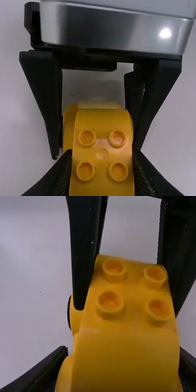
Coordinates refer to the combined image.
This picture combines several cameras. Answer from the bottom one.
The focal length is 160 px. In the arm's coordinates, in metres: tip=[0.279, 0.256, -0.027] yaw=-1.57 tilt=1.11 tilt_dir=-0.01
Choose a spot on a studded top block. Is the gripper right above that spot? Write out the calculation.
Studded top block: pixel (127, 319)
Where the gripper would land: (118, 354)
Offset right in the picture: about 0.003 m
Offset up in the picture: about -0.004 m
Picture right, in the arm's axes = (cos(yaw), sin(yaw)) = (cos(-1.57), sin(-1.57)) = (0.001, -1.000)
Picture up, in the arm's axes = (-sin(yaw), cos(yaw)) = (1.000, 0.001)
Move = offset right * picture right + offset up * picture up = 0.003 * (0.001, -1.000) + (-0.004) * (1.000, 0.001) = (-0.004, -0.003) m
New position = tip + move = (0.279, 0.256) + (-0.004, -0.003) = (0.275, 0.253) m
Length of the move = sqrt((-0.004)^2 + (-0.003)^2) = 0.005 m
Lined up (within 0.02 m)? 0.005 < 0.02, so yes
